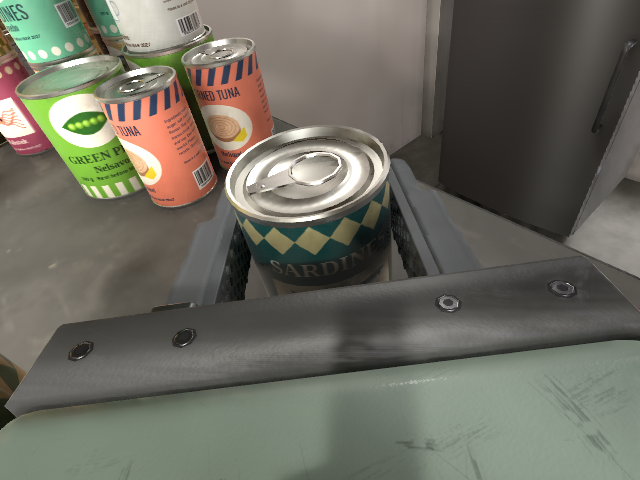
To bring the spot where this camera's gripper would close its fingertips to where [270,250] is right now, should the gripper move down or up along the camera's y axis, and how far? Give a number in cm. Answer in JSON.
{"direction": "down", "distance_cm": 2.4}

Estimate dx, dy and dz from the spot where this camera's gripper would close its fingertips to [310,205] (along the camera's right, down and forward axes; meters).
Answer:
(-0.001, 0.010, -0.049)

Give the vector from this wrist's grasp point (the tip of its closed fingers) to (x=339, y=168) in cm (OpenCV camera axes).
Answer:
(0.8, -0.2, -4.1)

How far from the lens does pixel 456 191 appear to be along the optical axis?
1727 millimetres

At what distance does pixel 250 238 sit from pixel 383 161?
48mm

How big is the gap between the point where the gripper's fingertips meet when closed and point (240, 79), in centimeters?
14.8

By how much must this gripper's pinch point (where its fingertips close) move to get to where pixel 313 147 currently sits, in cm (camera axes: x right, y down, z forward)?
(-0.1, -1.3, -2.5)

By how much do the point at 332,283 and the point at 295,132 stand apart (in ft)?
0.19

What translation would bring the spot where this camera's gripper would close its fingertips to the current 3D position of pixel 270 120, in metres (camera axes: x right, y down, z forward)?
(-0.038, -0.075, 0.142)

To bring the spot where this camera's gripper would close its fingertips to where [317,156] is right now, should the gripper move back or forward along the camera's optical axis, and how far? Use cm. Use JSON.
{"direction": "back", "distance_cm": 3.2}

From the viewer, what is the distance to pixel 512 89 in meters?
1.28

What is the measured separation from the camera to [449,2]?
1748mm

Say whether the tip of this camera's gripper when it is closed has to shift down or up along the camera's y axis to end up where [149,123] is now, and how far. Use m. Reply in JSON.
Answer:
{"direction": "up", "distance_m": 0.054}

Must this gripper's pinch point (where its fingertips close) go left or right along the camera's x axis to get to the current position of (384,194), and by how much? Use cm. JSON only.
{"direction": "right", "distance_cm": 2.1}

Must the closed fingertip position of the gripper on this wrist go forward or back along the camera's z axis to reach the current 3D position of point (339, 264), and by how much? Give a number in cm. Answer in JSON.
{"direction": "back", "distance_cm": 4.4}

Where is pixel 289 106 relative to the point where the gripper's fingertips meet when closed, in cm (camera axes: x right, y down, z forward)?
(-11.9, -50.9, 135.2)

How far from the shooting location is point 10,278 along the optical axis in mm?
259

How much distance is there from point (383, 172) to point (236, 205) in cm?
4.5

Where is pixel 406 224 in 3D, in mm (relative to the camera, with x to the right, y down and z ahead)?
(26, -5, 117)

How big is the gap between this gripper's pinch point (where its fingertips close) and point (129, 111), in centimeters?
15.0
